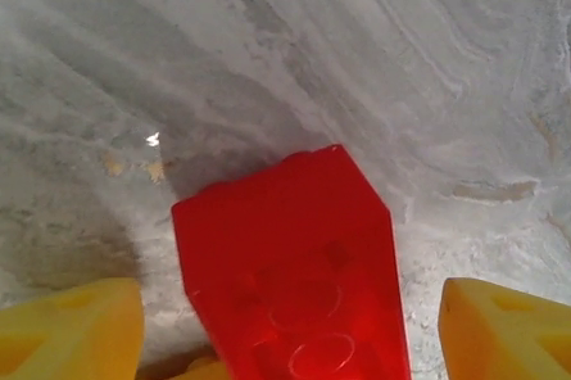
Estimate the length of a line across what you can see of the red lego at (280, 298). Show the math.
Real size: about 3.4 cm
Opposite edges: (196, 312), (398, 279)
Apparent size = sqrt((398 - 196)^2 + (312 - 279)^2) = 205 px
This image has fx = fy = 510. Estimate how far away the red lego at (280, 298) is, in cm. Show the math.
Distance from the camera = focal length * real size / apparent size = 510 * 3.4 / 205 = 8.5 cm
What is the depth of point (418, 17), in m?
0.09
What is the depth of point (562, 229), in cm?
13.3
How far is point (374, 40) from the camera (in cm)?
8.6
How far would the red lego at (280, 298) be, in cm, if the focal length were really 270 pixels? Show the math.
Distance from the camera = focal length * real size / apparent size = 270 * 3.4 / 205 = 4.5 cm
